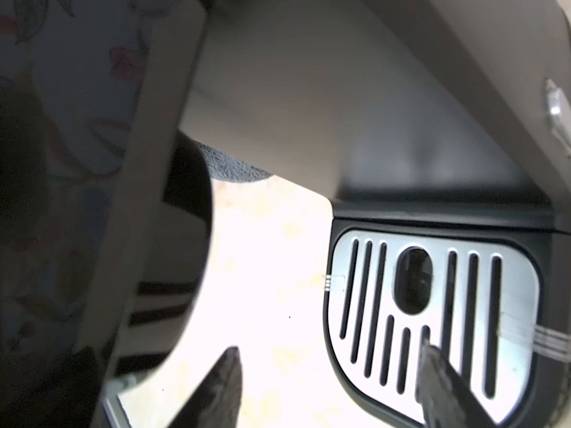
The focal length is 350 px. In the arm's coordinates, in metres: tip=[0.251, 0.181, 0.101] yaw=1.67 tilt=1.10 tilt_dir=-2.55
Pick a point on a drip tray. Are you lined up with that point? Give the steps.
Drip tray: pixel (478, 306)
Where the gripper would land if it went straight down: (468, 363)
Error right in the picture ≈ 0.016 m
Error up in the picture ≈ 0.021 m
Picture right, in the arm's axes = (cos(yaw), sin(yaw)) = (cos(1.67), sin(1.67)) = (-0.099, 0.995)
Picture up, in the arm's axes = (-sin(yaw), cos(yaw)) = (-0.995, -0.099)
Move = error right * picture right + error up * picture up = 0.016 * (-0.099, 0.995) + 0.021 * (-0.995, -0.099) = (-0.022, 0.014) m
New position = tip + move = (0.251, 0.181) + (-0.022, 0.014) = (0.229, 0.195) m
Length of the move = sqrt((-0.022)^2 + 0.014^2) = 0.026 m
Lined up (within 0.02 m)? 0.026 >= 0.02, so no
